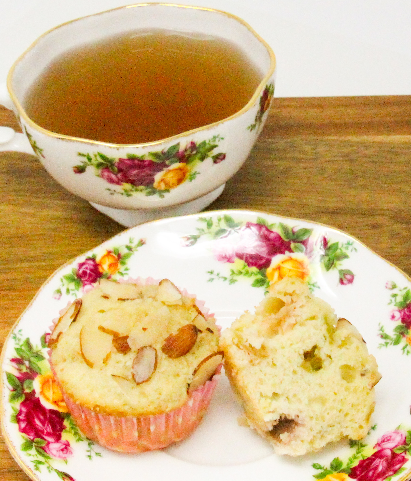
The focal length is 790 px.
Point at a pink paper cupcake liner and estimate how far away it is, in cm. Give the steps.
Location: (144, 424)
Edges: (95, 441), (222, 365)
Apparent span = √((222 − 95)² + (441 − 365)²) = 148 px
True span ≈ 5.3 cm
Distance from the camera = focal length × true span ÷ apparent span = 790 × 5.3 ÷ 148 = 28.3 cm
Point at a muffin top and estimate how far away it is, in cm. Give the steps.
Location: (133, 348)
Edges: (51, 355), (217, 342)
Apparent span = √((217 − 51)² + (355 − 342)²) = 167 px
True span ≈ 6.0 cm
Distance from the camera = focal length × true span ÷ apparent span = 790 × 6.0 ÷ 167 = 28.4 cm
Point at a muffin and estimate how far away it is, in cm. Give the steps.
Location: (299, 371)
Edges: (262, 302), (338, 439)
Apparent span = √((338 − 262)² + (439 − 302)²) = 157 px
True span ≈ 5.6 cm
Distance from the camera = focal length × true span ÷ apparent span = 790 × 5.6 ÷ 157 = 28.2 cm
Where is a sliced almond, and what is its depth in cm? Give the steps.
Location: (94, 344)
Edges: (91, 322), (97, 365)
Apparent span = √((97 − 91)² + (365 − 322)²) = 43 px
True span ≈ 1.6 cm
Distance from the camera = focal length × true span ÷ apparent span = 790 × 1.6 ÷ 43 = 29.4 cm
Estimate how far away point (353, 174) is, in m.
0.40
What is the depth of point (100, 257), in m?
0.35
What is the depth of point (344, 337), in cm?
29.0
